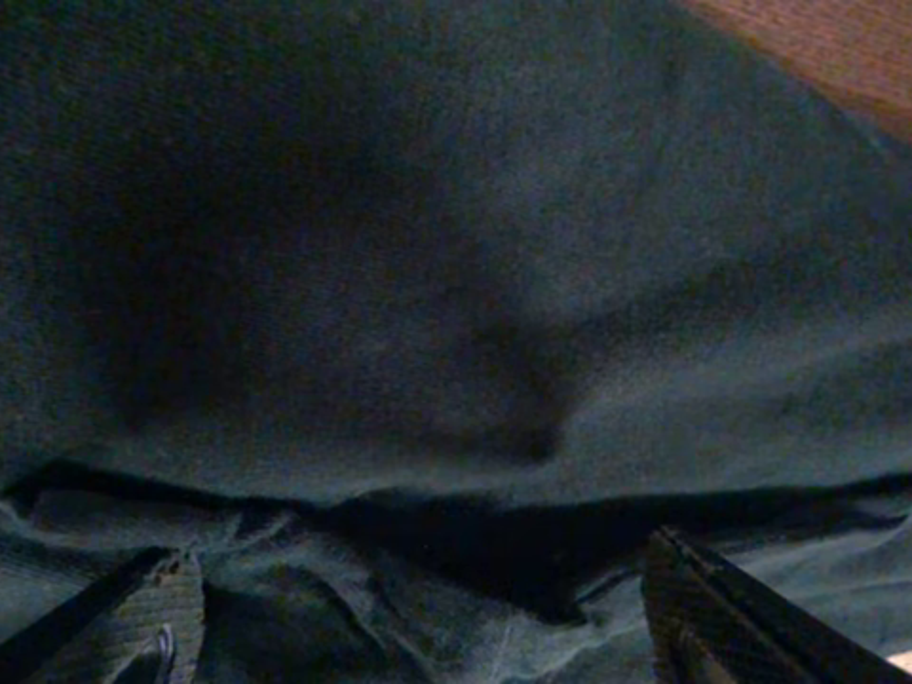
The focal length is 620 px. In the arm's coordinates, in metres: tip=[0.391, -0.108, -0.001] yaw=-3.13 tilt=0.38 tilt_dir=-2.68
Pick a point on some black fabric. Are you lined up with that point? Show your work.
Black fabric: pixel (453, 278)
Where the gripper would land: (390, 511)
Error right in the image ≈ 0.010 m
Error up in the image ≈ 0.041 m
Image right, in the arm's axes = (cos(yaw), sin(yaw)) = (cos(-3.13), sin(-3.13)) = (-1.000, -0.012)
Image up, in the arm's axes = (-sin(yaw), cos(yaw)) = (0.012, -1.000)
Move = error right × image right + error up × image up = 0.010 × (-1.000, -0.012) + 0.041 × (0.012, -1.000) = (-0.010, -0.041) m
Target = tip + move = (0.391, -0.108) + (-0.010, -0.041) = (0.381, -0.149) m
Distance to move = √((-0.010)² + (-0.041)²) = 0.042 m
Lined up (within 0.02 m)? 0.042 ≥ 0.02, so no
